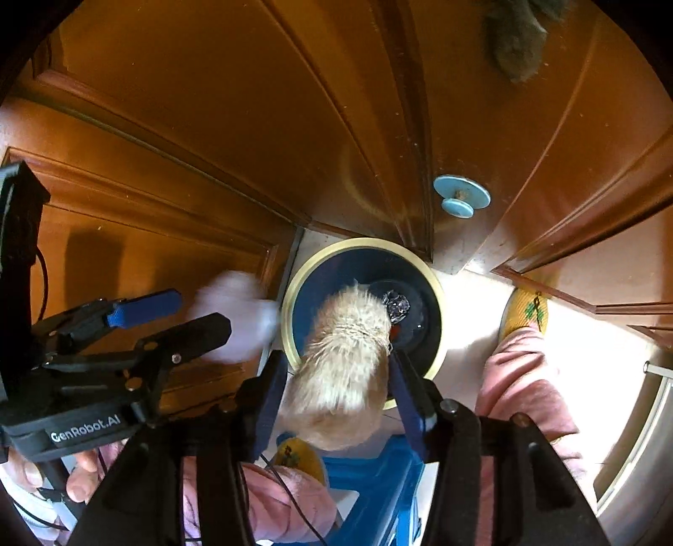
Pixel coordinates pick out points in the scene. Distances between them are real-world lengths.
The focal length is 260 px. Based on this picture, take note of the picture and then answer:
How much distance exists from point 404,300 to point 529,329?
0.252 meters

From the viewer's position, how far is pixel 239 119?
134 millimetres

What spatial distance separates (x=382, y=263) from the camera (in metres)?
0.396

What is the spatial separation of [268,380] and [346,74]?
124 millimetres

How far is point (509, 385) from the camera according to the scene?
0.992 ft

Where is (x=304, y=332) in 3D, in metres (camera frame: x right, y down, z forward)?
(-0.051, 0.069, 0.398)

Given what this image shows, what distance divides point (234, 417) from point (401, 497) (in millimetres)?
473

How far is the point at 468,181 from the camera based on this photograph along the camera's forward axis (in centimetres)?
11.0

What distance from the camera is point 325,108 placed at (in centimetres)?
10.3

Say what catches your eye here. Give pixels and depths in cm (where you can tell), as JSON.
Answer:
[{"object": "loofah scrubber", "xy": [345, 370]}, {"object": "blue knob", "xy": [461, 198], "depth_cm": 12.6}]

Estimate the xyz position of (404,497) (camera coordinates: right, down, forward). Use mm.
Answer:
(128, 394, 357)

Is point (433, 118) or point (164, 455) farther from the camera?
point (433, 118)

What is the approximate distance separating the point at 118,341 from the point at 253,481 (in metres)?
0.258

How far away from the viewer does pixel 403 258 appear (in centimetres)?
32.5

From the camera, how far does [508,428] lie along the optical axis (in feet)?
0.203

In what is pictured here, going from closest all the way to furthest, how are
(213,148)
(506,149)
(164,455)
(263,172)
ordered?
(164,455)
(506,149)
(213,148)
(263,172)

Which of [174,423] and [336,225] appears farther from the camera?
[336,225]

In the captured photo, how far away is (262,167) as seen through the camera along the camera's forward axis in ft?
0.779
